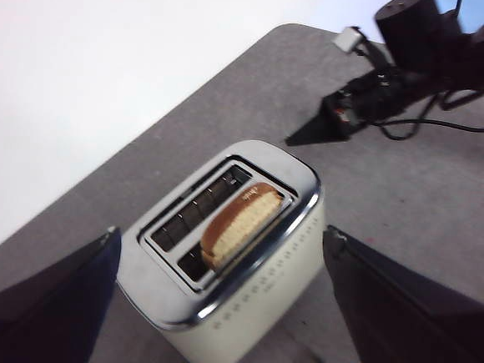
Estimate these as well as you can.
Input: Which gripper-frame move puts the fingers right at the toaster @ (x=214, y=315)?
1: left by 0.4 inches, up by 7.9 inches and forward by 7.3 inches
2: left by 0.4 inches, down by 7.9 inches and forward by 7.3 inches
Output: 2
